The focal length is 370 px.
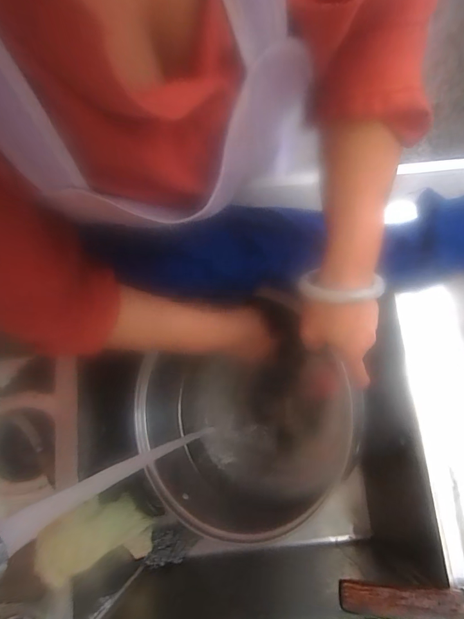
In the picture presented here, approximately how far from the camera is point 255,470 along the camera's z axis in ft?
1.677

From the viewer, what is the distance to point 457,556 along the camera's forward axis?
1.057 ft

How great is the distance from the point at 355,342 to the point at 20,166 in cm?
27.9

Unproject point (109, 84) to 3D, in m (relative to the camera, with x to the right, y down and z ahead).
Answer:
(-0.054, -0.099, 0.184)

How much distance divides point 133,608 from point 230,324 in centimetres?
38.1

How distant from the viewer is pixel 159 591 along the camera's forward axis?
461mm

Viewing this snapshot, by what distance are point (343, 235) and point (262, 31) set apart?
148mm

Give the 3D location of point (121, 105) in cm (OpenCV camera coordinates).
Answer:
(-5.2, -9.5, 19.5)

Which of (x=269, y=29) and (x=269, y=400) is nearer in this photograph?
(x=269, y=29)

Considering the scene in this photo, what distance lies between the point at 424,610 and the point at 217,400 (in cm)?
35.6

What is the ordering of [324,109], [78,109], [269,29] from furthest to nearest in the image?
[324,109] → [269,29] → [78,109]

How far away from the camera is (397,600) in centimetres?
30.2

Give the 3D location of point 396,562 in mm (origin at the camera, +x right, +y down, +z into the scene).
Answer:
(234, 360, 465)

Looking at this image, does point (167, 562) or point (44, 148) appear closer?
point (44, 148)

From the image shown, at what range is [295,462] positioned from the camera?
1.586 feet

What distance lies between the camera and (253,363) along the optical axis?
1.824 ft

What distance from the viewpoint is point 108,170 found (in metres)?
0.242

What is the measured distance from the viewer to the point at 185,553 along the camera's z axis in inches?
20.10

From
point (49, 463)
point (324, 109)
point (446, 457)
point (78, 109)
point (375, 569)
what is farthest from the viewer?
point (49, 463)

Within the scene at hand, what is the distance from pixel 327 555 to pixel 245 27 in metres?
0.612

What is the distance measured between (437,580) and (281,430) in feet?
0.932

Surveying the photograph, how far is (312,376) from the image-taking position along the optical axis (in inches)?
19.86

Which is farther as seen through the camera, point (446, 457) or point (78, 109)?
point (446, 457)
